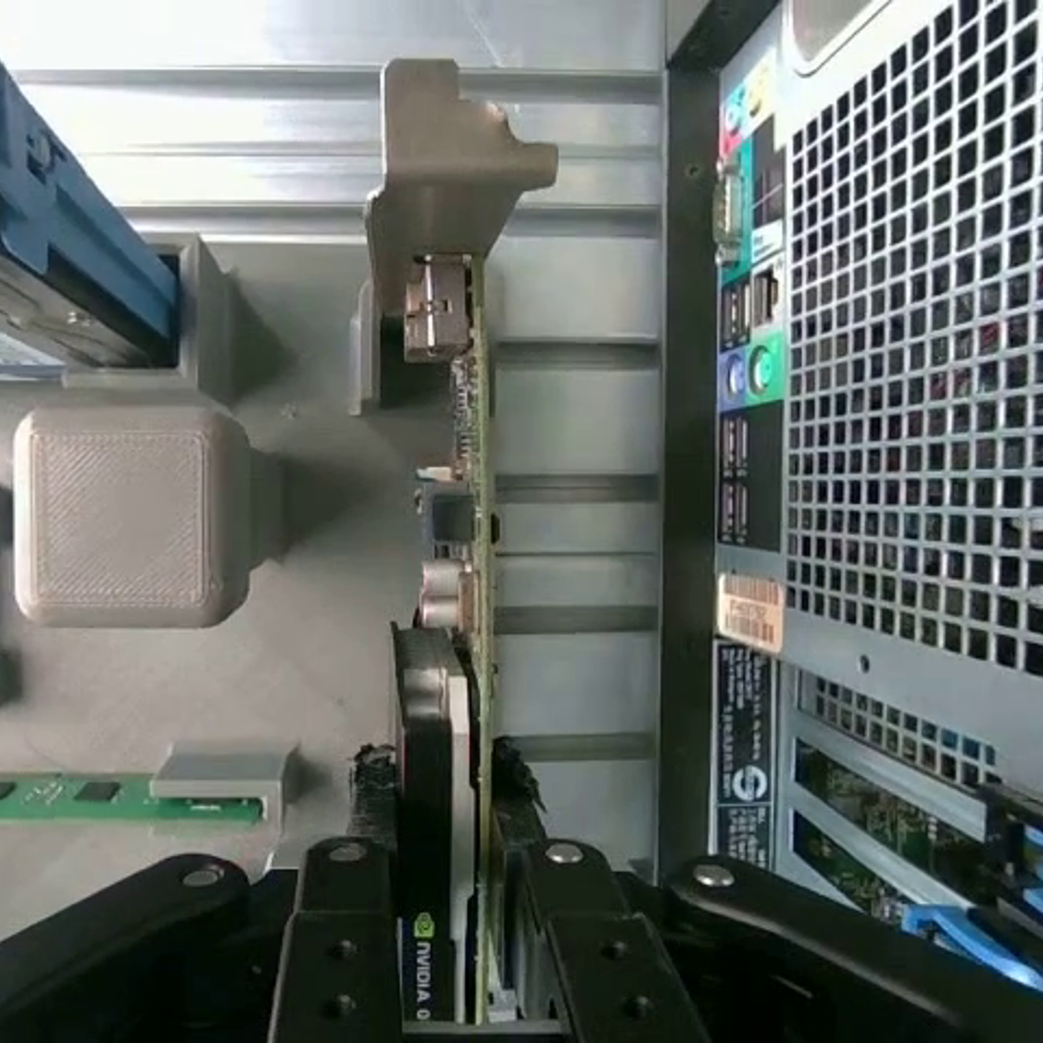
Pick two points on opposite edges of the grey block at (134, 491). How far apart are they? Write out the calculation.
Actual size ≈ 2.9 cm
Endpoints: (134, 405), (134, 626)
Size in the image = 626 - 405 = 221 px
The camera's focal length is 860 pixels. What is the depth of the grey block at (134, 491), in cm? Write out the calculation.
Distance from the camera = focal length * actual size / size in the image = 860 * 2.9 / 221 = 11.3 cm
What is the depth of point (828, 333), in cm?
18.4
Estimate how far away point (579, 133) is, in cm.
25.4
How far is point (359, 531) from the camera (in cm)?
25.3
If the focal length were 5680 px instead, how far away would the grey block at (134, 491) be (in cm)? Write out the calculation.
Distance from the camera = focal length * actual size / size in the image = 5680 * 2.9 / 221 = 74.5 cm
